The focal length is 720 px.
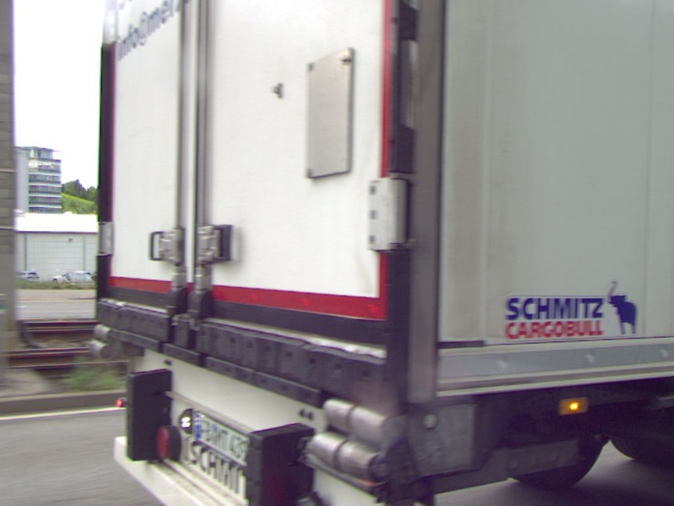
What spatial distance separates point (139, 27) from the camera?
4.13 ft

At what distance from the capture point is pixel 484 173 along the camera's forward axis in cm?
171

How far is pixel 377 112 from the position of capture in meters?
1.44

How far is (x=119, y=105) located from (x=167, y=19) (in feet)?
0.56

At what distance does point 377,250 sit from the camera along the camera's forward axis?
5.10ft

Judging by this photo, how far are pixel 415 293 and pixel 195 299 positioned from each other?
1.72 ft

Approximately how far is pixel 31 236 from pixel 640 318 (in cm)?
162

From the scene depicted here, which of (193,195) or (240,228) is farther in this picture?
(193,195)

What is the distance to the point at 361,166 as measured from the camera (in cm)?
140

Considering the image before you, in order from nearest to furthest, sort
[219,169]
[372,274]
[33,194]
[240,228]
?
[33,194] < [240,228] < [219,169] < [372,274]

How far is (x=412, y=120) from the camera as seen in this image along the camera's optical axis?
60.5 inches

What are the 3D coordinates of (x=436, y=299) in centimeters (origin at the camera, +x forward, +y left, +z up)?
(161, -22, -10)

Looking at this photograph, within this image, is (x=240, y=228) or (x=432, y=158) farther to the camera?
(x=432, y=158)

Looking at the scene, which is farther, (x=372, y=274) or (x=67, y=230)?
(x=372, y=274)

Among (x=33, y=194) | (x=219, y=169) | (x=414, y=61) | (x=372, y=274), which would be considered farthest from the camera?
(x=414, y=61)

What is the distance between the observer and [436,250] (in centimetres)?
161

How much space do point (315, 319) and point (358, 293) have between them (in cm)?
13

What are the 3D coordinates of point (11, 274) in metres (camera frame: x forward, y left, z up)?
(1.00, 0.46, -0.03)

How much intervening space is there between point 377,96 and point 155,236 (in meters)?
0.52

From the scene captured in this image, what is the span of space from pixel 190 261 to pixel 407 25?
69 cm

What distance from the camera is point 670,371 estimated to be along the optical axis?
6.69 ft

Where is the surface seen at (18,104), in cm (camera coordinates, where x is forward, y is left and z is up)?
(99, 44, 20)

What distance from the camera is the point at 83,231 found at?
105 centimetres
